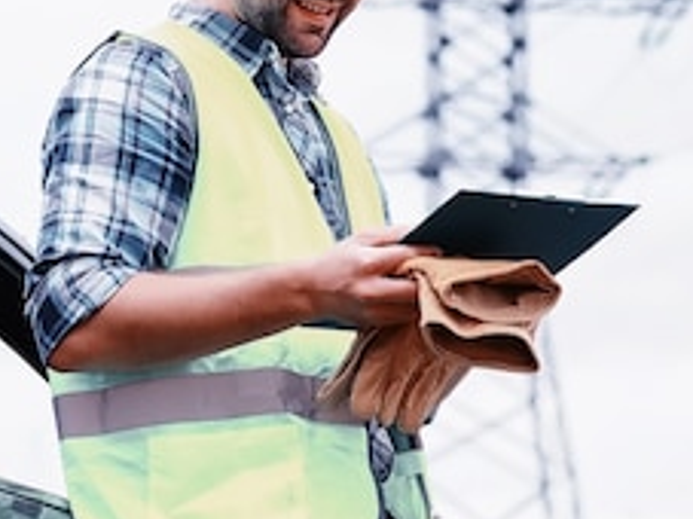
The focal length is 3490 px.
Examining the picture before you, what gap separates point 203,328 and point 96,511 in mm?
297

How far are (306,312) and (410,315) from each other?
11cm

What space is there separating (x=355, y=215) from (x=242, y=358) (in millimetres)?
410

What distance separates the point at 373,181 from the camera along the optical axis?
4.27 m

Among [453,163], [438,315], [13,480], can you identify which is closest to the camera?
[438,315]

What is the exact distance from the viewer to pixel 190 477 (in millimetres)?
3751

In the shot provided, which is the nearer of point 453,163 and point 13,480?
point 13,480

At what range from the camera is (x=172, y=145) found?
3821mm

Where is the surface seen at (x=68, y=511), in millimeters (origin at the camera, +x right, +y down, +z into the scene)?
(-337, 305, 4250)

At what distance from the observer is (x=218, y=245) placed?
3.84 m

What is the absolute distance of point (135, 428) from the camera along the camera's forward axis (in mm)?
3781

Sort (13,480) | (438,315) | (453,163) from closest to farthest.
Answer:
(438,315)
(13,480)
(453,163)

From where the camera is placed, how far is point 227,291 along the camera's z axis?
12.0ft

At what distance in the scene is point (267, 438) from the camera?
3.77 metres

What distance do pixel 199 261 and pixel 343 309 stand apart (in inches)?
10.8

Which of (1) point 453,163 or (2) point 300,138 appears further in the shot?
(1) point 453,163

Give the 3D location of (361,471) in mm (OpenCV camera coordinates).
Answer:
(17, 234, 3852)

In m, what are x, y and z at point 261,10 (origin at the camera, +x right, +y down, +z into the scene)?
(-0.10, -0.29, 4.01)

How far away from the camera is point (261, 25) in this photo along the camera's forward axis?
4.01 metres

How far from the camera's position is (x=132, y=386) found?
378 centimetres

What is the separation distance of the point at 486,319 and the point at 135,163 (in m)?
0.46

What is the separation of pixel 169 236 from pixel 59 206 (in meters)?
0.13
